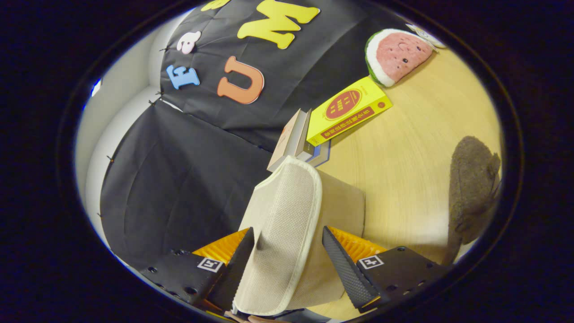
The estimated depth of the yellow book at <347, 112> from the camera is 33.4 cm.
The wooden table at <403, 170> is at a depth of 18.4 cm.
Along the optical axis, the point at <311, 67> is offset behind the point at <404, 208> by 37.6 cm.
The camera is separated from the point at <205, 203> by 87.2 cm.
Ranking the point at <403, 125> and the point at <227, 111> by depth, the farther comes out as the point at <227, 111>.
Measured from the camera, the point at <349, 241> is 10.2 cm away.
